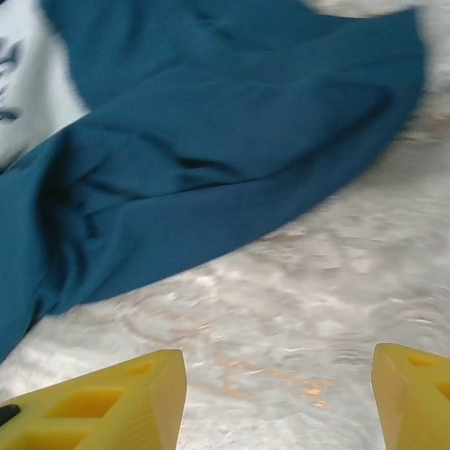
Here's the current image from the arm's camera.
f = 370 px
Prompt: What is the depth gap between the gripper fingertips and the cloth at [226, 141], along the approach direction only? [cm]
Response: 13.9

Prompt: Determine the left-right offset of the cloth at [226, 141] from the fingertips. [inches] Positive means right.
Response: -1.1

